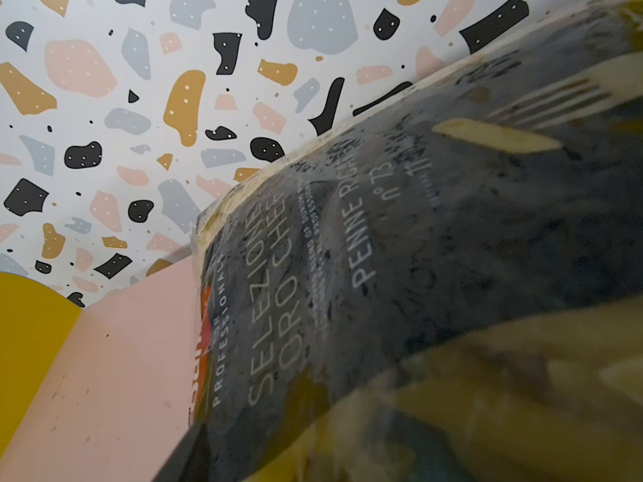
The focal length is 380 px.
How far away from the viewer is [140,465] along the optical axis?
205 mm

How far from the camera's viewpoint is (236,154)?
0.402 m

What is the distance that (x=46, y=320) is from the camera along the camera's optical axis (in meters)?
0.346

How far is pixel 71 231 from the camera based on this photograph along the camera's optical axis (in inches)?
17.78

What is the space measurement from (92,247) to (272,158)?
26.5 cm

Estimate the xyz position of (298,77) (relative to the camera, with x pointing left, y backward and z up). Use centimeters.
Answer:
(2.3, -35.3, 14.7)

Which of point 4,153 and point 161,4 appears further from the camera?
point 4,153

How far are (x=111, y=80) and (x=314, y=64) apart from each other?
19.6cm

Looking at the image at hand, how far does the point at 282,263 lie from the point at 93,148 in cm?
34.8

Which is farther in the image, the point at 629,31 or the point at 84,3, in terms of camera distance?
the point at 84,3

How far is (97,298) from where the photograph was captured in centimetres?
52.5

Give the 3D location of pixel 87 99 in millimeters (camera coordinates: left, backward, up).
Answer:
(233, -356, 132)

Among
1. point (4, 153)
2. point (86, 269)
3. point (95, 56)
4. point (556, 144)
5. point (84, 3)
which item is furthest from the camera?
point (86, 269)

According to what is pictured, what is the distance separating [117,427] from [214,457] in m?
0.163

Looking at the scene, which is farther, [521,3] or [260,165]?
[260,165]

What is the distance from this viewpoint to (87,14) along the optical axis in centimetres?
31.1

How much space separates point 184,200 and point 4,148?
0.192 metres

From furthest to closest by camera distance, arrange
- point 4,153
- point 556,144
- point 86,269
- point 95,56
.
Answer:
point 86,269
point 4,153
point 95,56
point 556,144

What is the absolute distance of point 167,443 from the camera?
205mm

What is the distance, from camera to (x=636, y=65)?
11.2 centimetres

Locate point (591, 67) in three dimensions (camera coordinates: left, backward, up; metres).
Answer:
(-0.083, -0.120, 0.050)

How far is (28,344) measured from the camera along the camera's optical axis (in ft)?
1.073

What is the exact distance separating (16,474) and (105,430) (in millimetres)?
92
